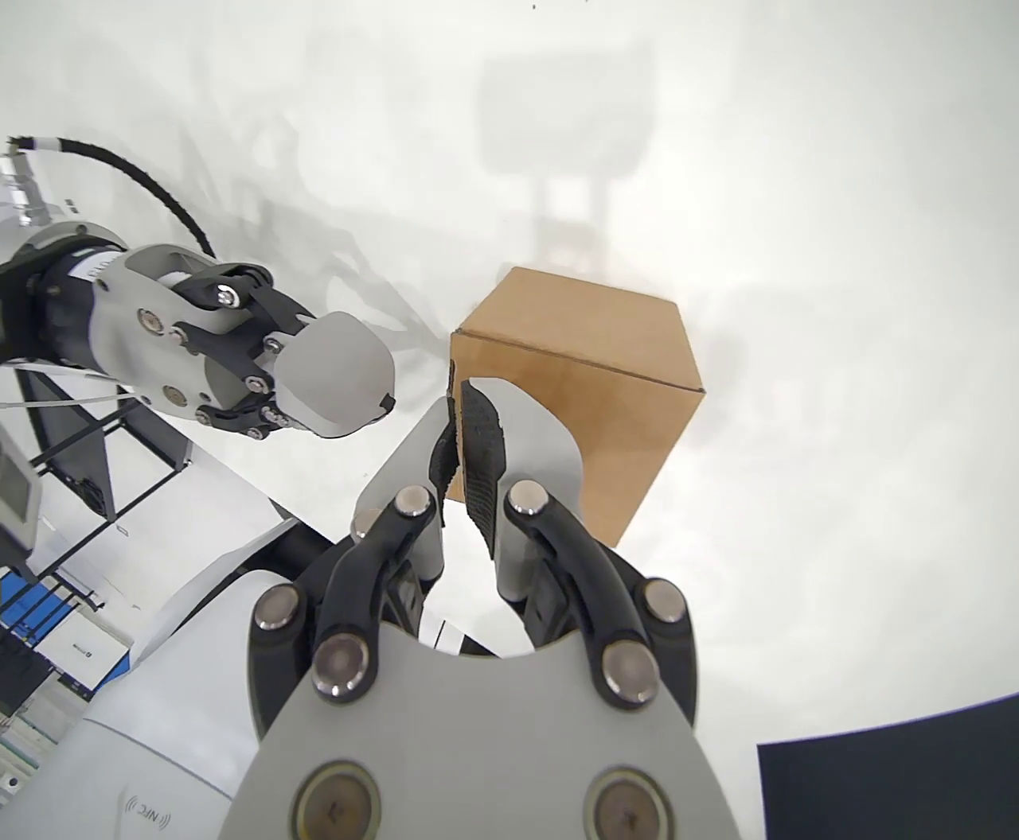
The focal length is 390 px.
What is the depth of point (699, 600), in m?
0.276
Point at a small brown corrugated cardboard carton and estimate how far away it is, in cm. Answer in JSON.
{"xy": [607, 357], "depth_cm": 13.0}
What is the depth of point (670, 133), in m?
0.141
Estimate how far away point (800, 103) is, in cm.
12.2
